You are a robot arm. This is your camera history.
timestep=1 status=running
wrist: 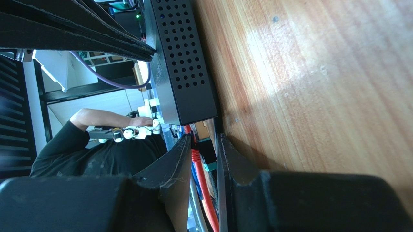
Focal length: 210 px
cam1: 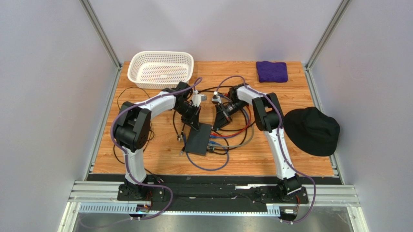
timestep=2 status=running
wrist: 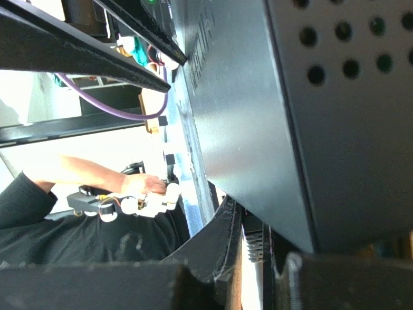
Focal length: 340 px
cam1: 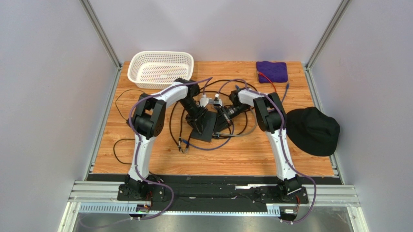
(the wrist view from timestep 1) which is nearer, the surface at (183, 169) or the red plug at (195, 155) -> surface at (183, 169)
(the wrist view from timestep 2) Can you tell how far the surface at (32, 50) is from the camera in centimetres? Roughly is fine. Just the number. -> 11
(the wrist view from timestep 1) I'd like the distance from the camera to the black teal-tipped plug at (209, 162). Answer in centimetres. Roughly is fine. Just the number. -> 14
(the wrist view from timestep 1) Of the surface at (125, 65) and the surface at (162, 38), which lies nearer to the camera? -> surface at (162, 38)
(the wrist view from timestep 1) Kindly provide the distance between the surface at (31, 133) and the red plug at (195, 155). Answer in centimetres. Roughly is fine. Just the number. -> 457
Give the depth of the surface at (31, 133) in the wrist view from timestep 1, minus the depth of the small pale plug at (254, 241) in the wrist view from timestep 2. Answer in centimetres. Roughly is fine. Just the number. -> 348
